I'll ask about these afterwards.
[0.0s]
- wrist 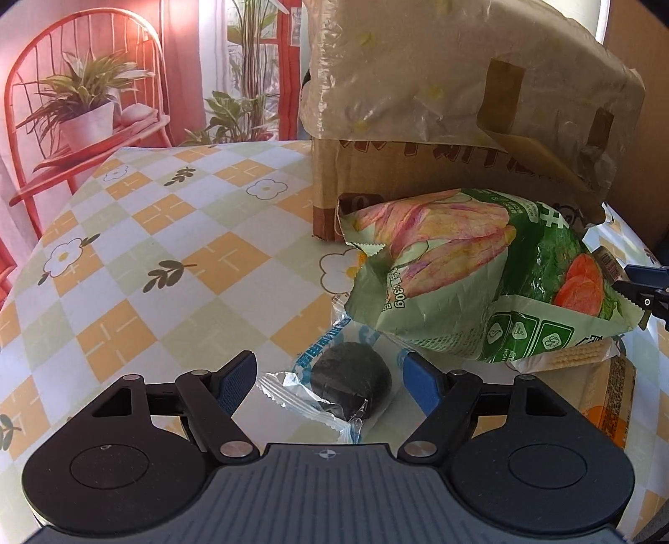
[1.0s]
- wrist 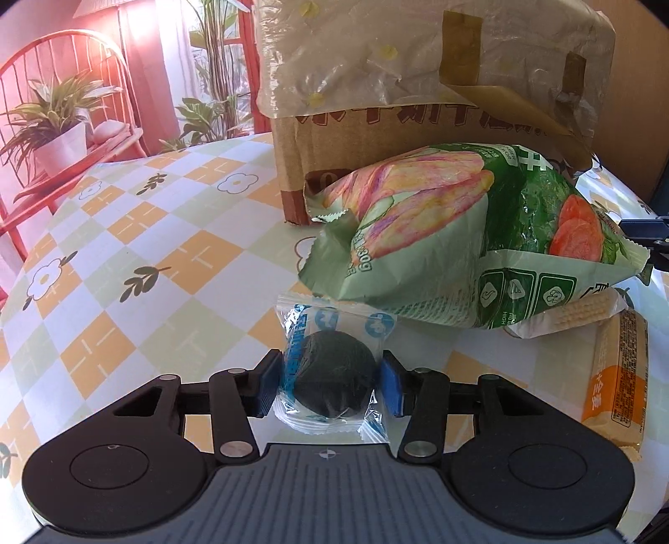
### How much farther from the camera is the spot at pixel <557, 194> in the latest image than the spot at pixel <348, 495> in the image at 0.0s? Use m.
0.062

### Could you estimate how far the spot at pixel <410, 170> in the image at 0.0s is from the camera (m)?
0.208

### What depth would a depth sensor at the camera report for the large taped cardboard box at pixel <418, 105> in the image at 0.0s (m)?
0.168

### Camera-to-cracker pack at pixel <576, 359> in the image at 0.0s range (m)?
0.159

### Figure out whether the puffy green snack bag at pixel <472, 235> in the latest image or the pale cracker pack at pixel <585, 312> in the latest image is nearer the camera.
puffy green snack bag

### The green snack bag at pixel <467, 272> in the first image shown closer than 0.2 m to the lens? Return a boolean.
True

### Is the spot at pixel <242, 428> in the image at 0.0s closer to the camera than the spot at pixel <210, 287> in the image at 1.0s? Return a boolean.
True

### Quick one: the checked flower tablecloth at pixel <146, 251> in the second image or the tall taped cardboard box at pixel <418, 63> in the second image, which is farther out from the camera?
checked flower tablecloth

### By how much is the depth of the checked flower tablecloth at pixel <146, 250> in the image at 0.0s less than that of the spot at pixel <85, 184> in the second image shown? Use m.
0.107

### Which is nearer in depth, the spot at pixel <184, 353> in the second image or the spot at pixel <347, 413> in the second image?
spot at pixel <347, 413> in the second image

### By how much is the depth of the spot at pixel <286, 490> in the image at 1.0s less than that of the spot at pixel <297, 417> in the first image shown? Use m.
0.118

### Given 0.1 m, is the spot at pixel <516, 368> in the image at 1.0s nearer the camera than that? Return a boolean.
False

